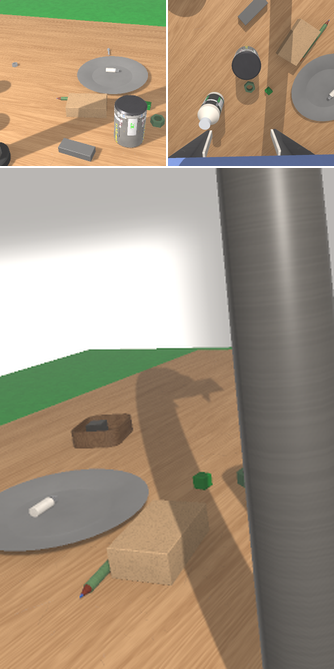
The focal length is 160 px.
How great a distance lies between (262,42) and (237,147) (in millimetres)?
413

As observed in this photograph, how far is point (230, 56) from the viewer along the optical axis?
486mm

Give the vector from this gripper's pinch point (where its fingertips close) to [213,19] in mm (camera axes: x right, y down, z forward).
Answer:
(-101, -226, 321)

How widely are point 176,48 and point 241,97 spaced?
0.263 m

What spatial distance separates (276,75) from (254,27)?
0.537ft

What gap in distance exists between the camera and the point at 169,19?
0.445m

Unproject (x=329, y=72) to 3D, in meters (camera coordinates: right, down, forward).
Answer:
(0.250, -0.035, 0.507)

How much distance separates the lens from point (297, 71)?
1.666ft

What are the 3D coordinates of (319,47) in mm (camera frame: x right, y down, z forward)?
(208, -108, 483)

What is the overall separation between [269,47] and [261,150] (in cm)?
40.4

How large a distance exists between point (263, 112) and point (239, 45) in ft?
0.812

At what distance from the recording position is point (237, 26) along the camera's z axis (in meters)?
0.456

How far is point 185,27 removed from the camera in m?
0.453

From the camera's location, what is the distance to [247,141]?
0.603m

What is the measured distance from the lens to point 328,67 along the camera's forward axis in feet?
1.636

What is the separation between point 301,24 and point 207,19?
0.864 ft

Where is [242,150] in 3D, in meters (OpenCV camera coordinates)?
(-0.033, 0.269, 0.618)

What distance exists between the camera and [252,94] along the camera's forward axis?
53.3 cm

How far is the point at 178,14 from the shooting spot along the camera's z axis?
441mm
